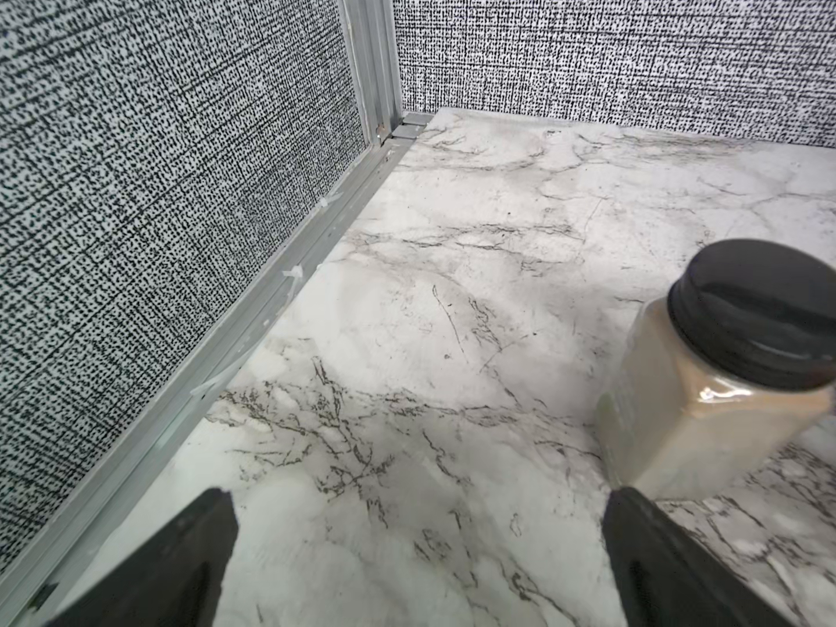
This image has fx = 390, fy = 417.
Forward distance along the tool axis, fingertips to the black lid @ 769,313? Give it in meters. 0.026 meters
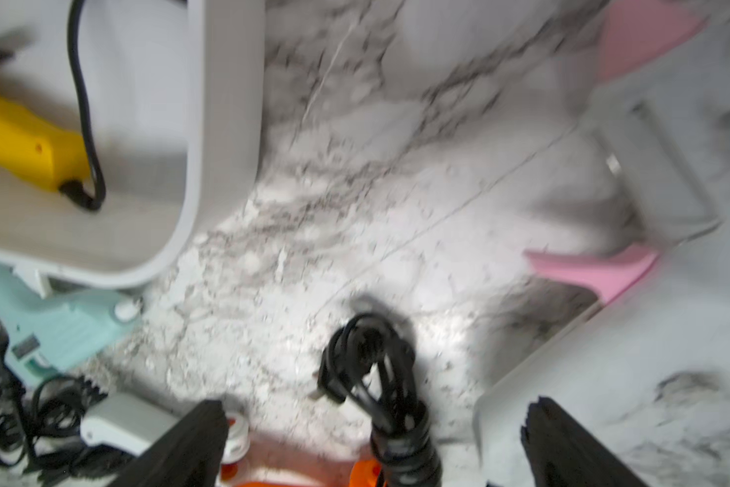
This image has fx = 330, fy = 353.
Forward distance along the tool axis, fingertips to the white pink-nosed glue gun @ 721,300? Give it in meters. 0.034 meters
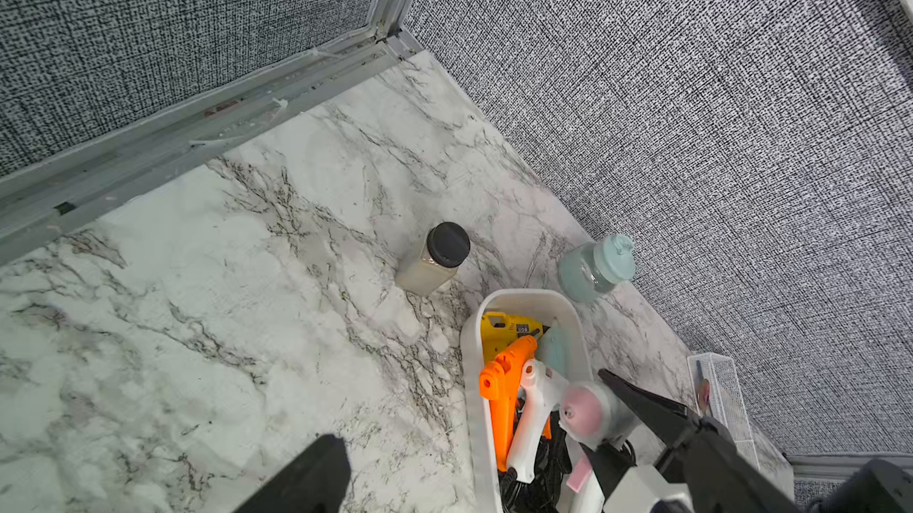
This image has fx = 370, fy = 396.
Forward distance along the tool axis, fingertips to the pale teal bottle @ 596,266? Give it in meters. 0.394 meters
